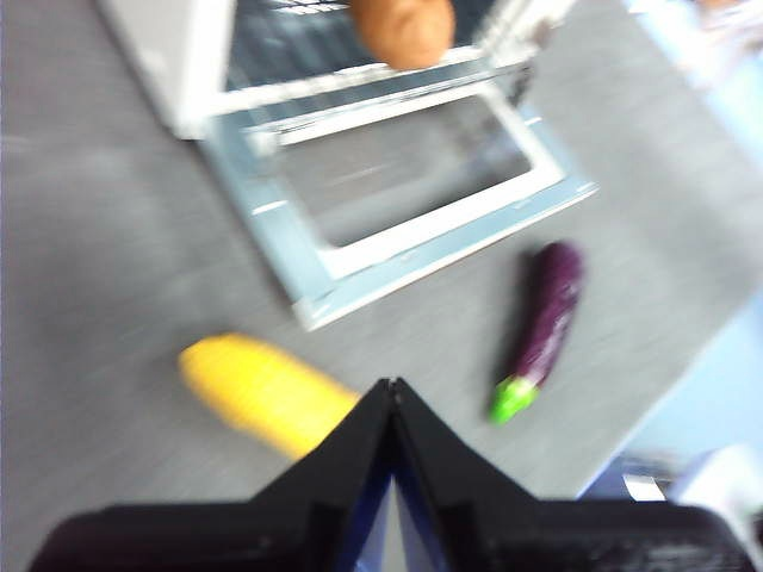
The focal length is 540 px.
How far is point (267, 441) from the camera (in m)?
0.33
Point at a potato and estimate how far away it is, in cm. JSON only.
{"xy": [403, 28], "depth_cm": 35.4}
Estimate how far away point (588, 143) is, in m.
0.58
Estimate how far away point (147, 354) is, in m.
0.32
